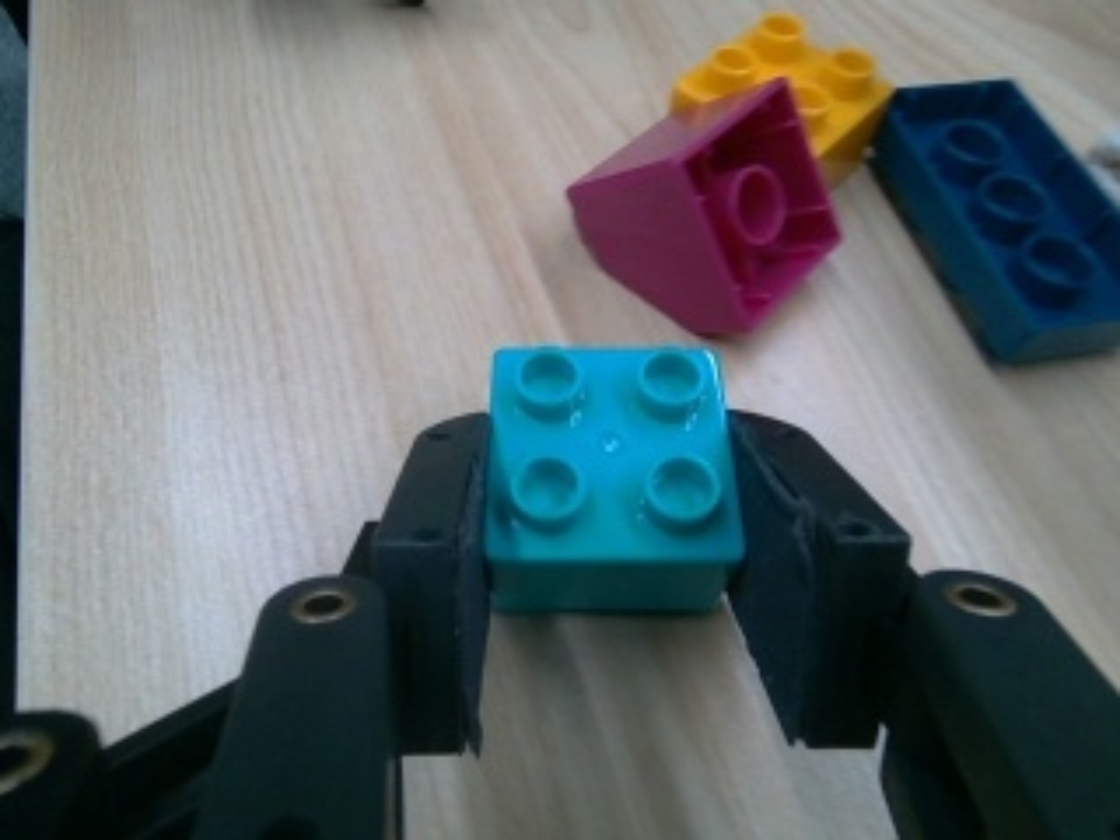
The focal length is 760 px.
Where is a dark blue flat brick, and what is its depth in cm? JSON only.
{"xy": [1030, 222], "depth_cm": 13.9}
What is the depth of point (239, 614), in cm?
10.7
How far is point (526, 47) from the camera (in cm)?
18.2
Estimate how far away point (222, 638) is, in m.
0.106
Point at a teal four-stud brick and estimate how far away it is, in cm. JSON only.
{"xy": [610, 477], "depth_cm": 8.4}
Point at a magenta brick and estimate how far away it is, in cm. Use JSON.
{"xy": [715, 204], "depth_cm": 12.6}
